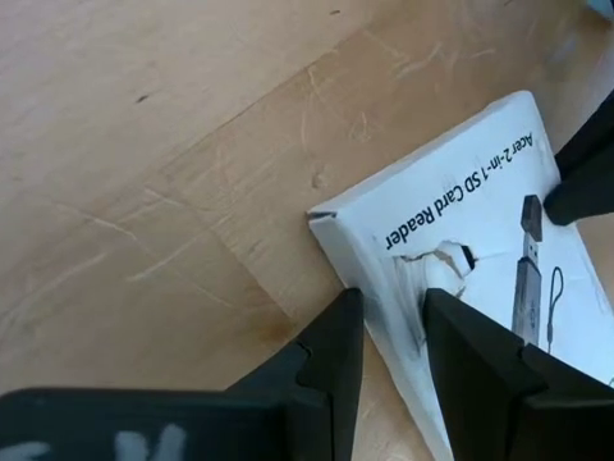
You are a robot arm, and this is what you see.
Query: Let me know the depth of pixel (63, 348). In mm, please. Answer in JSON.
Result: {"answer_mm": 76}
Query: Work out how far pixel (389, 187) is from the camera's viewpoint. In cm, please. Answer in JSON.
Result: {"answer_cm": 10.1}
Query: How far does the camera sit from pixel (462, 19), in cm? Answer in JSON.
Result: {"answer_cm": 12.8}
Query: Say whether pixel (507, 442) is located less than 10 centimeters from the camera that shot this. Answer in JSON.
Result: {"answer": true}
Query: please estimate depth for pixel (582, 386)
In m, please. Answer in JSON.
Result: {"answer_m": 0.055}
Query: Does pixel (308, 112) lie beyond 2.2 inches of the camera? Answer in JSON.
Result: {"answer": true}
